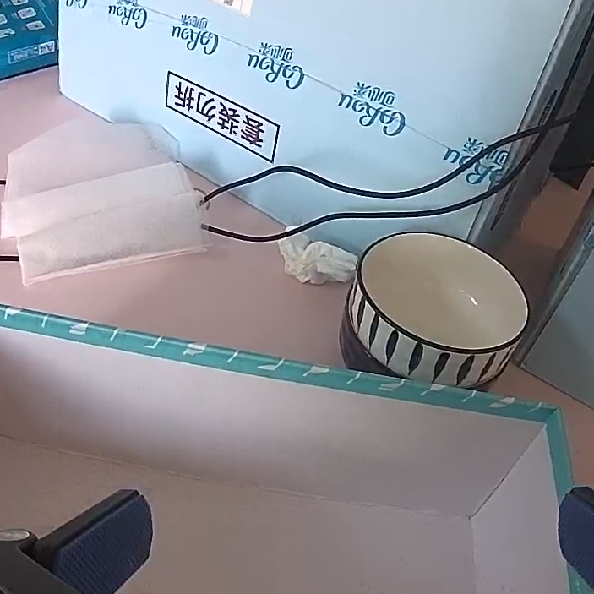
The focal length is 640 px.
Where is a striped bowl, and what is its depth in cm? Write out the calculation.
Location: (433, 310)
Opposite edges: (349, 291), (525, 325)
Size in pixels = sqrt((525 - 349)^2 + (325 - 291)^2) = 179 px
True size: about 11.1 cm
Distance = focal length * true size / size in pixels = 640 * 11.1 / 179 = 39.7 cm
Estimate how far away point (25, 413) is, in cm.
30.9
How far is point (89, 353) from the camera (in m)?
0.269
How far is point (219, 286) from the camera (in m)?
0.454
